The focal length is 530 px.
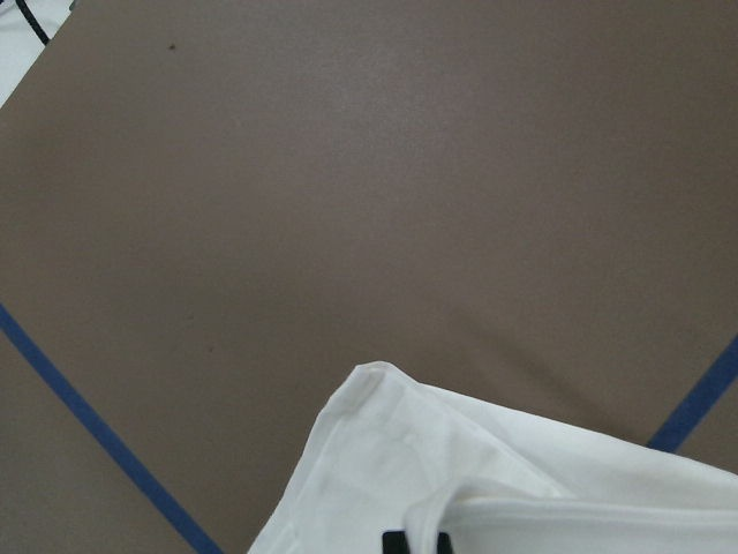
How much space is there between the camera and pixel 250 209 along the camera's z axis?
281 millimetres

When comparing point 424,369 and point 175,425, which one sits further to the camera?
point 175,425

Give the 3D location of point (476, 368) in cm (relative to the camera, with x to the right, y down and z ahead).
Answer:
(4.8, 4.2, 24.2)

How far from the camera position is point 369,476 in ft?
0.800

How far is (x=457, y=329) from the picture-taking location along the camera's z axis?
247mm

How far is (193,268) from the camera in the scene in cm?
28.4

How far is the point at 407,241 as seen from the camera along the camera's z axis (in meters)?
0.258

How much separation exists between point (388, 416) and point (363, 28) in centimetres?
19.8

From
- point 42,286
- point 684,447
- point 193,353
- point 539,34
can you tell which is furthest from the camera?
point 42,286

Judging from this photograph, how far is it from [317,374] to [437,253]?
3.24 inches

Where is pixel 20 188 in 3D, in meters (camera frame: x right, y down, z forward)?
(-0.211, -0.052, 0.320)

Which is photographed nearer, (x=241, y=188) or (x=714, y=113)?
(x=714, y=113)

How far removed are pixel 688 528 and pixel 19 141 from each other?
400mm

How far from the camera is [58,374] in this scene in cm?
29.5

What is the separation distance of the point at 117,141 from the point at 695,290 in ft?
1.008

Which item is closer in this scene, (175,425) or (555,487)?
(555,487)

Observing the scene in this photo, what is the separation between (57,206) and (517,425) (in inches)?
11.04

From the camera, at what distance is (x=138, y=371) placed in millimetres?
283

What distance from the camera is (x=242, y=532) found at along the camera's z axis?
0.257m

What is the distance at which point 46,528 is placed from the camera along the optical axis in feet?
0.929

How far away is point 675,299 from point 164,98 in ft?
0.924

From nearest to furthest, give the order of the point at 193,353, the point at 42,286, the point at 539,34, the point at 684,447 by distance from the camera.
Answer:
the point at 684,447, the point at 539,34, the point at 193,353, the point at 42,286

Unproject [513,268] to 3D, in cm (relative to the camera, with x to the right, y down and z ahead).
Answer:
(6.6, -0.3, 24.4)
